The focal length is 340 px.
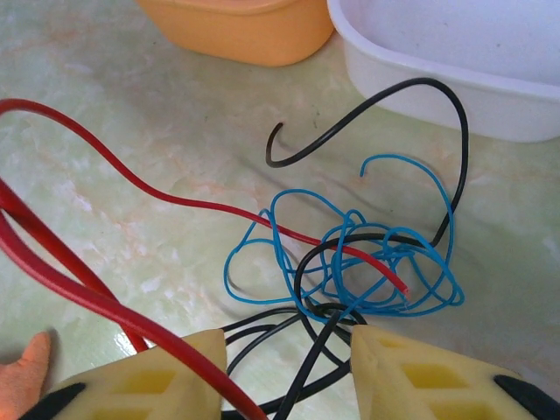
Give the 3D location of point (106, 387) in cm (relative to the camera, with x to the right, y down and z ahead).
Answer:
(-3.3, 3.3, 6.3)

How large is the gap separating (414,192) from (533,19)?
5.44 inches

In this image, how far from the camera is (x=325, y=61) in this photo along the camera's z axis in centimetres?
23.9

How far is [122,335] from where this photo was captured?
211 mm

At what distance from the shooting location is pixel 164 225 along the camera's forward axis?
22.7cm

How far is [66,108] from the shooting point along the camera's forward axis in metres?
0.272

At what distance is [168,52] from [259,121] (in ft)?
0.338

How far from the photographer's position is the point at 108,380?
6.6 centimetres

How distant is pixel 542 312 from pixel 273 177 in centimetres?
16.5

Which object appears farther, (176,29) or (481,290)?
(176,29)

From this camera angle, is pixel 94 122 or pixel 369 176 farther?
pixel 94 122

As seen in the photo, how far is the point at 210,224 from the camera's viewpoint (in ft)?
0.725

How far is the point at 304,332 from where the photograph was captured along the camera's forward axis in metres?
0.192

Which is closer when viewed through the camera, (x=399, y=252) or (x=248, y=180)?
(x=399, y=252)

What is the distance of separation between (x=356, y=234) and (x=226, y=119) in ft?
0.398

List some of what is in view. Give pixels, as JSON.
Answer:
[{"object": "blue cable", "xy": [229, 267]}]

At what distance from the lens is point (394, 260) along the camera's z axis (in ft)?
0.621

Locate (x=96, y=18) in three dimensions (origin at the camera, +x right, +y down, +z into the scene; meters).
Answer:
(-0.163, -0.168, 0.295)
